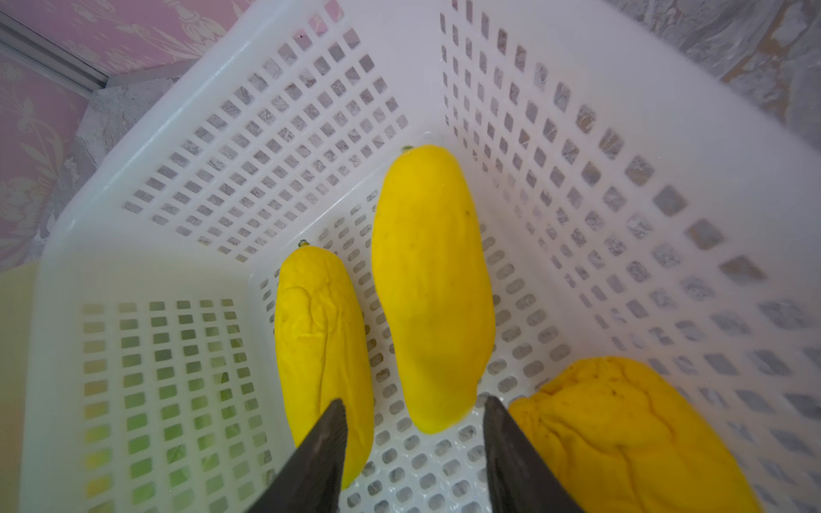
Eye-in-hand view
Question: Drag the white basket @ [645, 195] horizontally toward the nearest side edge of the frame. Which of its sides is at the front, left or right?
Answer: Right.

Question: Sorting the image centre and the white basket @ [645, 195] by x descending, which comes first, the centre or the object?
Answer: The object.

